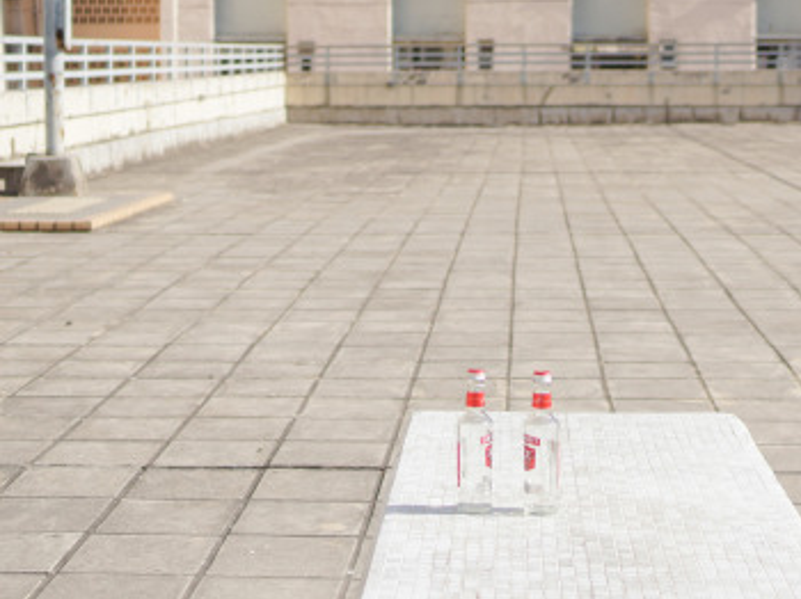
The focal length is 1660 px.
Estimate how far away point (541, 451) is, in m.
3.967
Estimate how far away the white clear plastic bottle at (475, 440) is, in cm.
401.6
